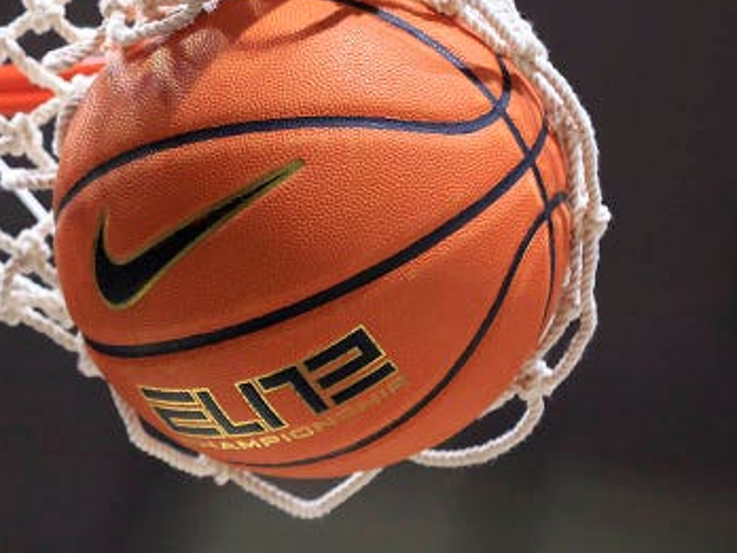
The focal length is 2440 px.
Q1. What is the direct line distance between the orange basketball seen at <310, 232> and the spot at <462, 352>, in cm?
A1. About 10.6 centimeters.

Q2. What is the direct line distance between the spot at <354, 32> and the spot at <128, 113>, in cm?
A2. About 11.4 centimeters.

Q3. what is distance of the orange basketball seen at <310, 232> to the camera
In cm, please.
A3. That's 111.7 centimeters.

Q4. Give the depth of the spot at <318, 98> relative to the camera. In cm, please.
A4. It's 112.8 centimeters away.

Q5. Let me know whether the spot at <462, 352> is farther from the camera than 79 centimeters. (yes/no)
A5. yes

